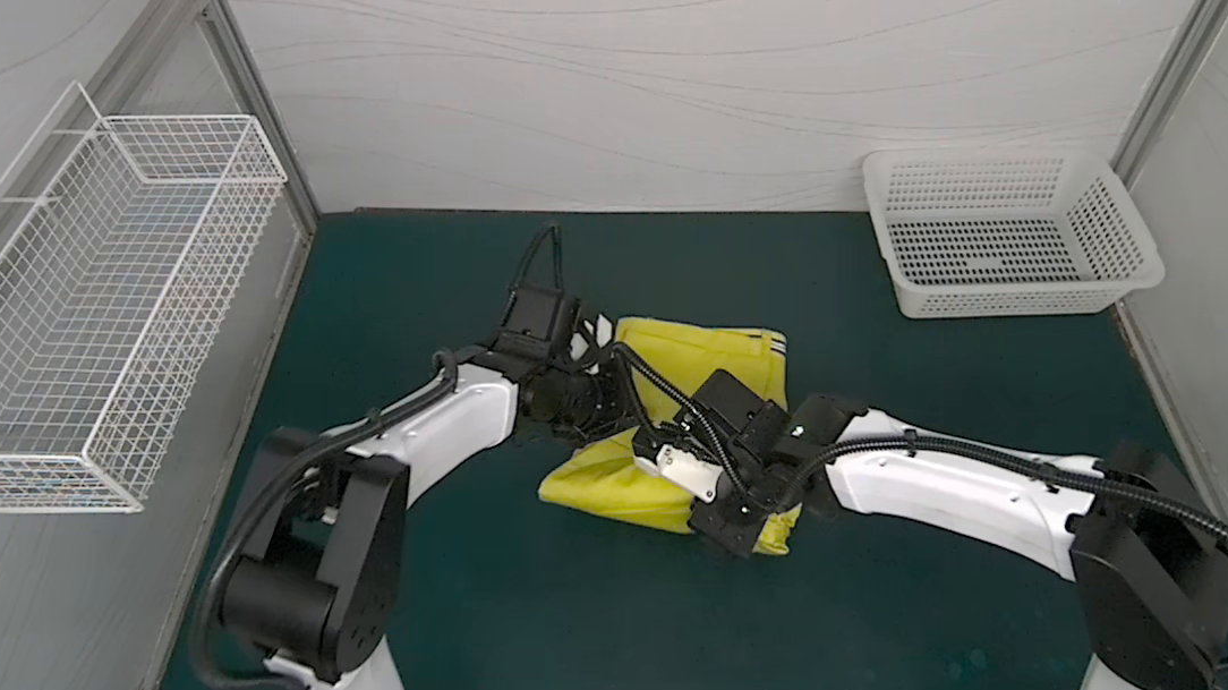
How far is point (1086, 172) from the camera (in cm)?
118.0
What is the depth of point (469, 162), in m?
1.179
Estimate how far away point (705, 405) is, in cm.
68.1
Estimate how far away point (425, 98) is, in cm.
111.0
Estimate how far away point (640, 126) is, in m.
1.131
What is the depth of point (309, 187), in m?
1.214
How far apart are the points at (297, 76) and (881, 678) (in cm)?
99.4
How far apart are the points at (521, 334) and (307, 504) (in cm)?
26.9
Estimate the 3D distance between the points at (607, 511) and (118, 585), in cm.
49.5
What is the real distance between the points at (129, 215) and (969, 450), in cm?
78.6
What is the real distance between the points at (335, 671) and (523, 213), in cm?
84.6
